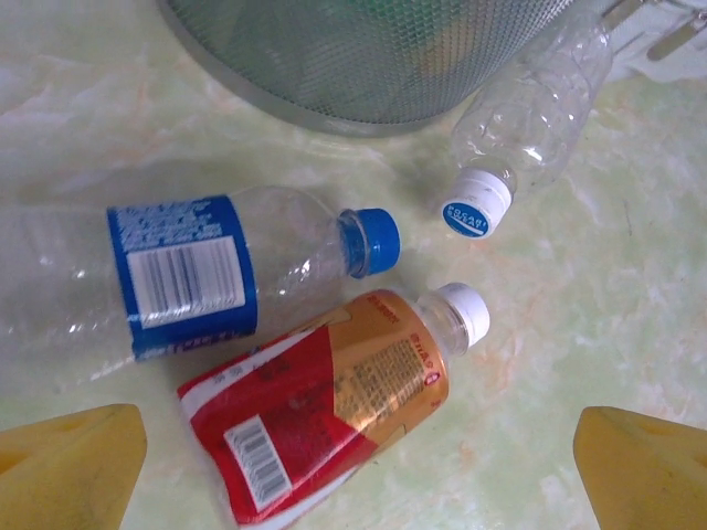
What depth would a depth sensor at the camera report for the white cap at x=477, y=204 (cm)? Leave out the unit.
20.6

Find the true width of the white cap at x=477, y=204. Measure in cm. Leave out the unit.
2.7

